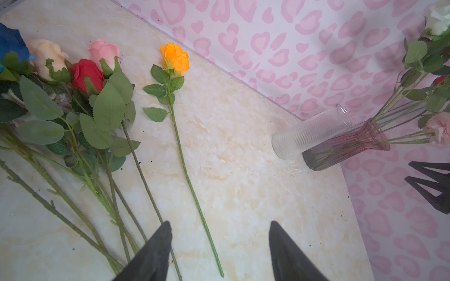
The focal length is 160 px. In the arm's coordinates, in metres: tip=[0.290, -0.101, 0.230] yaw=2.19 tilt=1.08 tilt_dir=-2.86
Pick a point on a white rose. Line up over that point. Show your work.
White rose: pixel (43, 48)
Where the gripper would land: (145, 234)
Error right in the image ≈ -0.197 m
Error up in the image ≈ 0.220 m
Image right, in the arm's axes = (cos(yaw), sin(yaw)) = (cos(2.19), sin(2.19)) = (-0.580, 0.814)
Image up, in the arm's axes = (-sin(yaw), cos(yaw)) = (-0.814, -0.580)
Move = error right × image right + error up × image up = -0.197 × (-0.580, 0.814) + 0.220 × (-0.814, -0.580) = (-0.065, -0.288) m
Goal = tip + move = (0.290, -0.101) + (-0.065, -0.288) = (0.225, -0.389) m
Distance to move = √((-0.065)² + (-0.288)²) = 0.295 m
Lined up already (within 0.02 m)? 0.295 ≥ 0.02, so no
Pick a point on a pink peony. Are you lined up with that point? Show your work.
Pink peony: pixel (103, 50)
Where the gripper would land: (145, 234)
Error right in the image ≈ -0.138 m
Error up in the image ≈ 0.273 m
Image right, in the arm's axes = (cos(yaw), sin(yaw)) = (cos(2.19), sin(2.19)) = (-0.580, 0.814)
Image up, in the arm's axes = (-sin(yaw), cos(yaw)) = (-0.814, -0.580)
Move = error right × image right + error up × image up = -0.138 × (-0.580, 0.814) + 0.273 × (-0.814, -0.580) = (-0.142, -0.271) m
Goal = tip + move = (0.290, -0.101) + (-0.142, -0.271) = (0.148, -0.372) m
Distance to move = √((-0.142)² + (-0.271)²) = 0.306 m
Lined up (within 0.02 m)? 0.306 ≥ 0.02, so no
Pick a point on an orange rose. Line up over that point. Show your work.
Orange rose: pixel (175, 61)
Where the gripper would land: (145, 234)
Error right in the image ≈ -0.013 m, ignoring height (the point only appears right of the landing spot because of the viewpoint)
Error up in the image ≈ 0.344 m
Image right, in the arm's axes = (cos(yaw), sin(yaw)) = (cos(2.19), sin(2.19)) = (-0.580, 0.814)
Image up, in the arm's axes = (-sin(yaw), cos(yaw)) = (-0.814, -0.580)
Move = error right × image right + error up × image up = -0.013 × (-0.580, 0.814) + 0.344 × (-0.814, -0.580) = (-0.272, -0.210) m
Goal = tip + move = (0.290, -0.101) + (-0.272, -0.210) = (0.018, -0.311) m
Distance to move = √((-0.272)² + (-0.210)²) = 0.344 m
Lined up already (within 0.02 m)? 0.344 ≥ 0.02, so no
